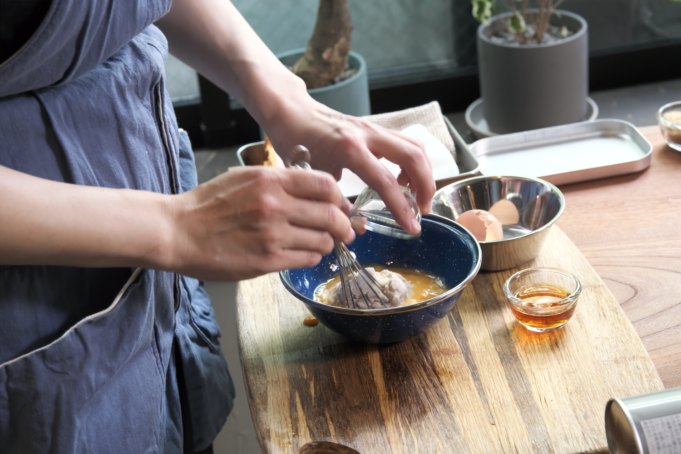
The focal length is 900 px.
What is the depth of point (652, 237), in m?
0.87
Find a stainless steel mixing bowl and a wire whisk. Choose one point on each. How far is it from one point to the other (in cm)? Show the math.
Stainless steel mixing bowl: at (517, 234), depth ~ 88.9 cm
Wire whisk: at (347, 260), depth ~ 77.1 cm
Difference in the image plane ~ 17.0 cm
Depth difference = 88.9 - 77.1 = 11.8 cm
Distance = sqrt(difference in the image plane**2 + depth difference**2) = sqrt(17.0**2 + 11.8**2) = 20.7 cm
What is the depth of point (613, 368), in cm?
73.7
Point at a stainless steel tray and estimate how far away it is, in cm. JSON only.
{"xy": [461, 156], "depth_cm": 102.0}
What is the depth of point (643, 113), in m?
1.46
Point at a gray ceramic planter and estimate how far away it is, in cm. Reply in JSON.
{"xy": [533, 78], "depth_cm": 129.2}
